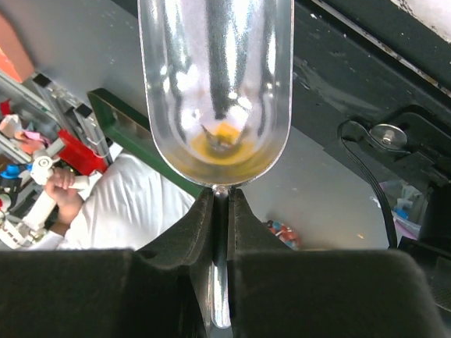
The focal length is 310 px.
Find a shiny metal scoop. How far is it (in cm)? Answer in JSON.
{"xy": [215, 72], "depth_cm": 11.7}
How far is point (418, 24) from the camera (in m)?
0.184
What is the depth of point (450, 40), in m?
0.179
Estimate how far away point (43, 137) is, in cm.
178.0
